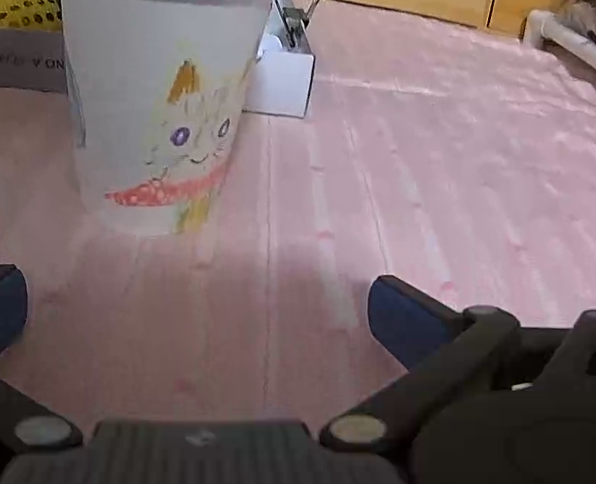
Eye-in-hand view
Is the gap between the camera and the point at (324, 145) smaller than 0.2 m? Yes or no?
No.

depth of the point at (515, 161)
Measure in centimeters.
Around 28.5 cm.

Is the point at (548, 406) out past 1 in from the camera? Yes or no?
Yes.

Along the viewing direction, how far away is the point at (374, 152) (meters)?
Around 0.265 m.

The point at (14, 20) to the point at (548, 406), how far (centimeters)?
Around 30.2 cm.

